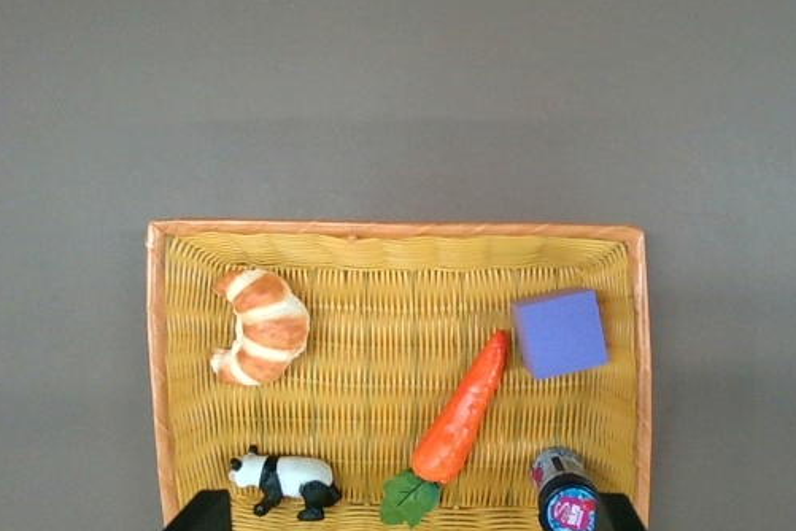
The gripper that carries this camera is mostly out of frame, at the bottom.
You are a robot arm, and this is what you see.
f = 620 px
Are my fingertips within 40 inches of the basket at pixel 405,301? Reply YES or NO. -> YES
